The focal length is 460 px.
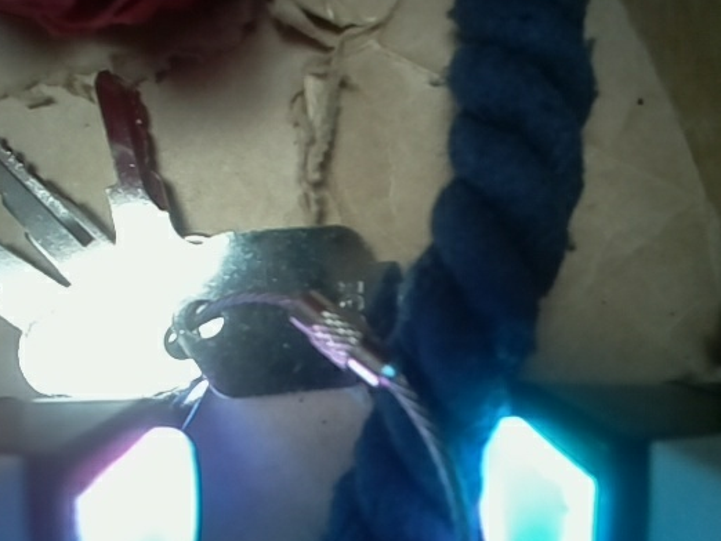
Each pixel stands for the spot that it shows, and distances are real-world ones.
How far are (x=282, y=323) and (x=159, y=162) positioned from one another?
32 mm

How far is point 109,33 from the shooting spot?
68 mm

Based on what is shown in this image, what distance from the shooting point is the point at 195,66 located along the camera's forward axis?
68 mm

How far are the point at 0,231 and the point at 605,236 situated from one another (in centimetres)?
9.5

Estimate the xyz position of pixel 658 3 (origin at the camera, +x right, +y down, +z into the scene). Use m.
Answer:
(0.049, -0.043, 0.072)

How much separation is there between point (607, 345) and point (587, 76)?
0.134 ft

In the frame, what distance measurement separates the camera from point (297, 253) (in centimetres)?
6.4

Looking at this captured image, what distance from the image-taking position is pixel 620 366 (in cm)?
7.1

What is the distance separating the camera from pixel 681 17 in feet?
0.24

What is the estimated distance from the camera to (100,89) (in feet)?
0.22

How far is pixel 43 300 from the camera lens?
65 millimetres

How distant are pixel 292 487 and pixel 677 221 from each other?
72mm

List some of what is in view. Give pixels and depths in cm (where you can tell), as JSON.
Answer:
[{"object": "silver keys", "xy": [120, 283], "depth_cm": 6.6}, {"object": "dark blue rope", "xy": [486, 246]}]

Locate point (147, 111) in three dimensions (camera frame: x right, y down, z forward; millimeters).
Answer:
(-33, -25, 68)

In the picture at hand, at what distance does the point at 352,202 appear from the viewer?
0.07m
